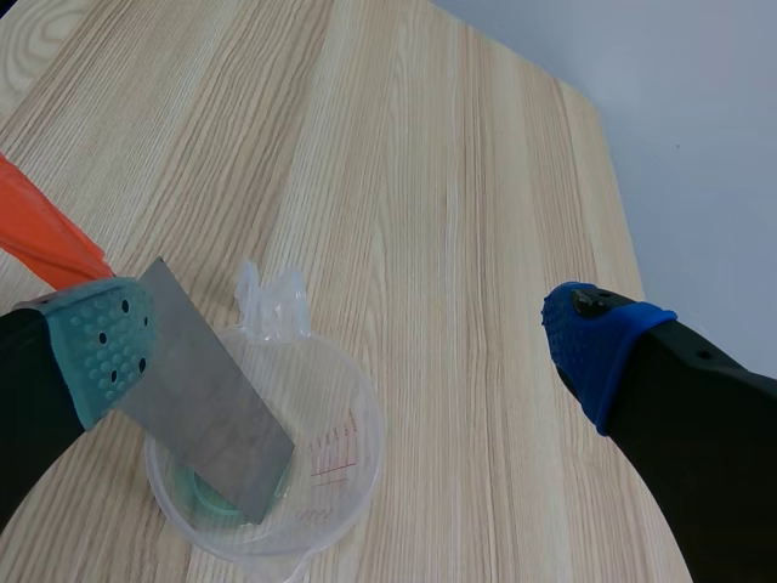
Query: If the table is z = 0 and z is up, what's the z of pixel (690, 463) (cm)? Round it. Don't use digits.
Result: Twenty-three centimetres.
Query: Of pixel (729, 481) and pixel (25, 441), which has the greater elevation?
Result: Pixel (729, 481).
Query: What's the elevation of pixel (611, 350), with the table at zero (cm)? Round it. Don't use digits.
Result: Twenty-two centimetres.
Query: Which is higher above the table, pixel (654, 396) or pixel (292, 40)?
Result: Pixel (654, 396).
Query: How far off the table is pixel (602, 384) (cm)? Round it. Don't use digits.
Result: Twenty-two centimetres.
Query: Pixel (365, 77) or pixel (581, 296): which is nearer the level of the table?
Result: Pixel (365, 77).
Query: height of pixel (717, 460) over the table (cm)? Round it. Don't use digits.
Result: Twenty-four centimetres.
